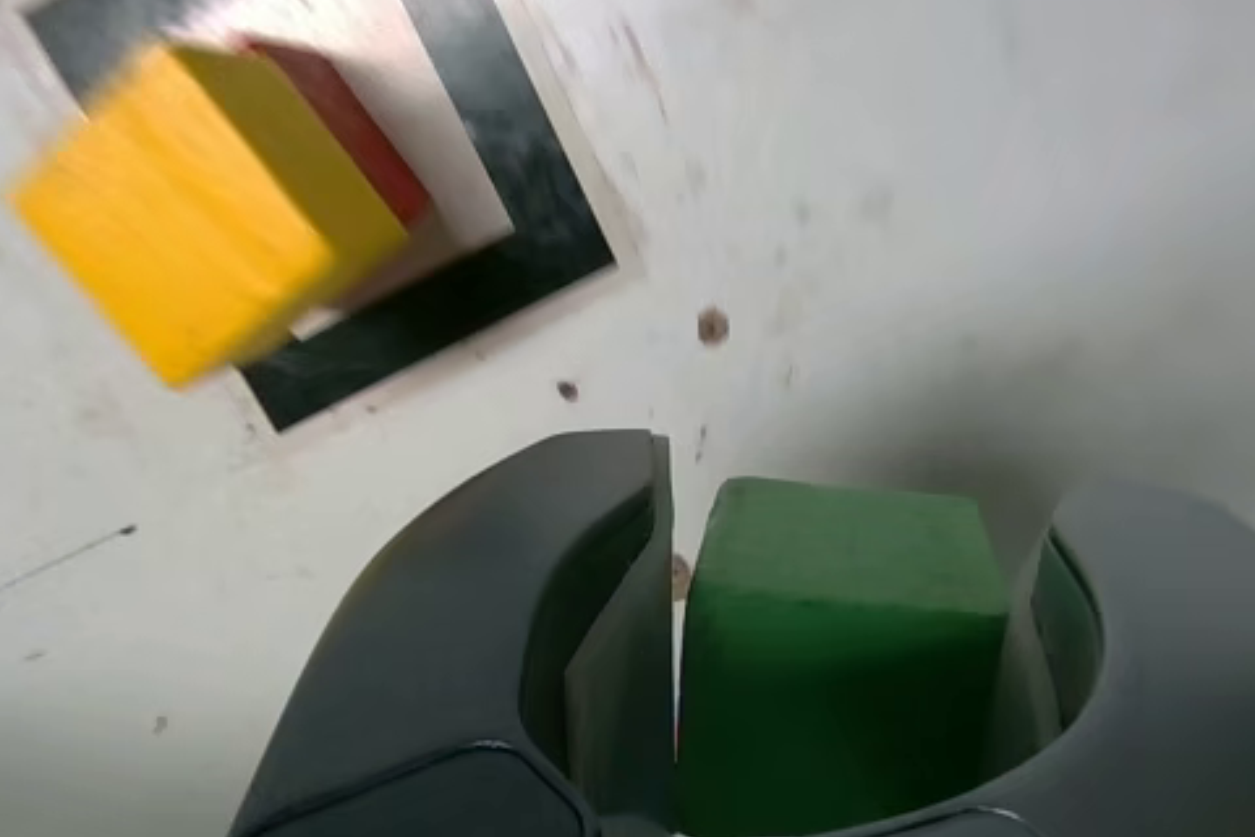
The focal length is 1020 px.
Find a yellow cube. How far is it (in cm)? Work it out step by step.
Pixel: (205, 205)
Opposite edges: (92, 295), (315, 114)
Size in pixels = √((315 - 92)² + (295 - 114)²) = 287 px
Actual size ≈ 5.4 cm
Distance from the camera = focal length × actual size / size in pixels = 1020 × 5.4 / 287 = 19.2 cm
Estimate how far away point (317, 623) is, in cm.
28.3
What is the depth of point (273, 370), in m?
0.26
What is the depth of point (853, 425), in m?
0.25
